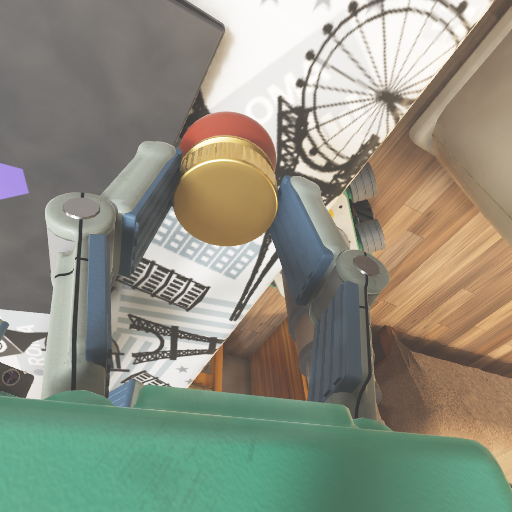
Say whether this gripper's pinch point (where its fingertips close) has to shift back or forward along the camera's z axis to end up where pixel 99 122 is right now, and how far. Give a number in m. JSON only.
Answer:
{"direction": "forward", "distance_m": 0.170}

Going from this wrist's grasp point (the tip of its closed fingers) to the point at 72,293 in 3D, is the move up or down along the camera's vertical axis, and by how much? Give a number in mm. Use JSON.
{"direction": "down", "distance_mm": 25}

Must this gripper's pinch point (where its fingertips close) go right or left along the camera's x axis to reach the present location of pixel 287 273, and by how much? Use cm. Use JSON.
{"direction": "right", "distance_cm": 2.0}

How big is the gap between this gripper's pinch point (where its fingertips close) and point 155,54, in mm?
204

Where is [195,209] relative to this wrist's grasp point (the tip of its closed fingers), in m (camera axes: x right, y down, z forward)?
(-0.011, 0.001, 0.002)

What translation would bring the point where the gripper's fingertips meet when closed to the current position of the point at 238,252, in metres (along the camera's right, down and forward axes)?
(-0.011, 0.013, 0.323)

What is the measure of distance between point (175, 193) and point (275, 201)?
0.034 m

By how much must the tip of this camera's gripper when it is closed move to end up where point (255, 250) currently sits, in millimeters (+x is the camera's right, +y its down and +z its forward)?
(9, 11, 322)

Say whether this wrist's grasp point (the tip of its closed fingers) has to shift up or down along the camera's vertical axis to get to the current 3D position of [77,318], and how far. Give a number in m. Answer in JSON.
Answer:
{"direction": "down", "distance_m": 0.029}

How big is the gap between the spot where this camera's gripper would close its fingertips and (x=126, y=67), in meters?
0.208

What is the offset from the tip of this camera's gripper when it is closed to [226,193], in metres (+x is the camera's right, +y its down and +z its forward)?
(0.000, -0.003, -0.002)

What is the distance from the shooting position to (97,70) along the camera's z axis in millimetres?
268

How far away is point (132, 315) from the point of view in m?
0.517

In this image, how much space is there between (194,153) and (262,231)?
36 millimetres

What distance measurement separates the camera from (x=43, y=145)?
0.977ft

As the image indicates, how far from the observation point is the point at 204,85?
1.049 feet

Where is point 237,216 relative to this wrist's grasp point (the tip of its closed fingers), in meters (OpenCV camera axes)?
(0.003, 0.004, 0.004)

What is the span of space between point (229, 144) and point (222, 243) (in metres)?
0.036

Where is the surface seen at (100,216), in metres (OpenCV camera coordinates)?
(-0.036, -0.009, 0.085)

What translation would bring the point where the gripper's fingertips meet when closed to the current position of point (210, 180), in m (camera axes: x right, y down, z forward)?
(-0.005, -0.007, -0.006)
